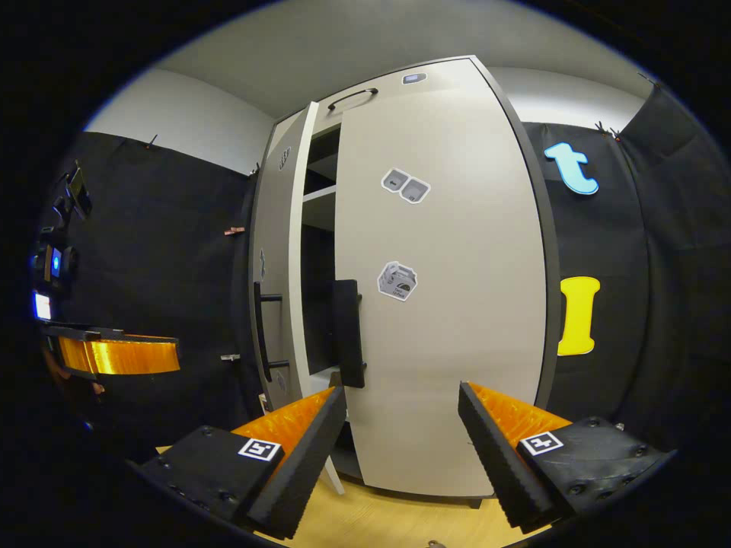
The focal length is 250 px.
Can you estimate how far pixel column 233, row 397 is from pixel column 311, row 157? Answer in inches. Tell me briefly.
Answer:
Around 41.4 inches.
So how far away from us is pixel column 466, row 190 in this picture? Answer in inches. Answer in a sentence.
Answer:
Its depth is about 9.7 inches.
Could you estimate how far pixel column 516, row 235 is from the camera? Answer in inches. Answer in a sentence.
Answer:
Pixel column 516, row 235 sits about 8.8 inches away.
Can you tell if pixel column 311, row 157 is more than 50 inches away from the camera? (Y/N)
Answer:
N
